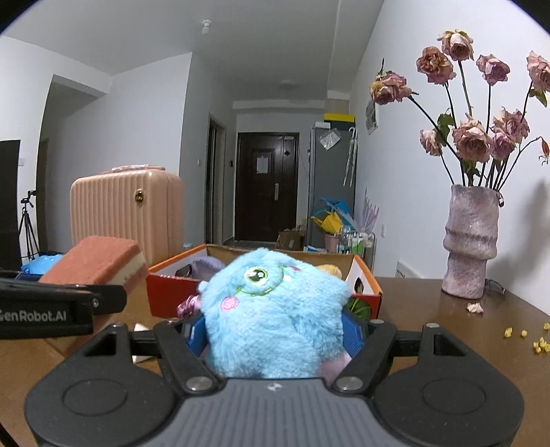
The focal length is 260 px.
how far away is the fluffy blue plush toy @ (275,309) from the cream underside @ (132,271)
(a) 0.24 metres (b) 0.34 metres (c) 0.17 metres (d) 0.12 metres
(d)
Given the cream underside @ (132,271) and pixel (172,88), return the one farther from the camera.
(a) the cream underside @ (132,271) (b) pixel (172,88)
(b)
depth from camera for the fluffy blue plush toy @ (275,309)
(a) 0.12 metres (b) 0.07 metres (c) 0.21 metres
(a)
